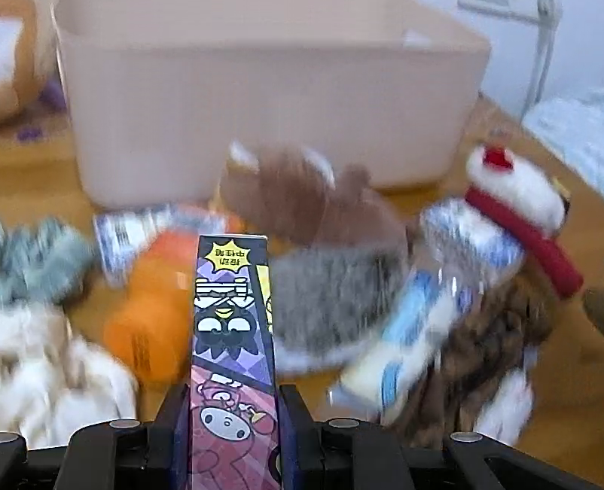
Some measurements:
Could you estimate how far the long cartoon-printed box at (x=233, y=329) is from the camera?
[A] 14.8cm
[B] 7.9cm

A

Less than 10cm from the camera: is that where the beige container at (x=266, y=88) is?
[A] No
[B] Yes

A

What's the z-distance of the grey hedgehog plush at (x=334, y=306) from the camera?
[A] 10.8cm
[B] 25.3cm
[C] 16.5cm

B

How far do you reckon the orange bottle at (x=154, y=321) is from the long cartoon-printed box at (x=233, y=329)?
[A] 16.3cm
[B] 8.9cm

B

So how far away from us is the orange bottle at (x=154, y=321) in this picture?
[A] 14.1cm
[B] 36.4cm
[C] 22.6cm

C

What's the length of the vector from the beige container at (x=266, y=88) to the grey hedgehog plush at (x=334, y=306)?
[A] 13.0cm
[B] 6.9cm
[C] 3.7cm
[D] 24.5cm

A

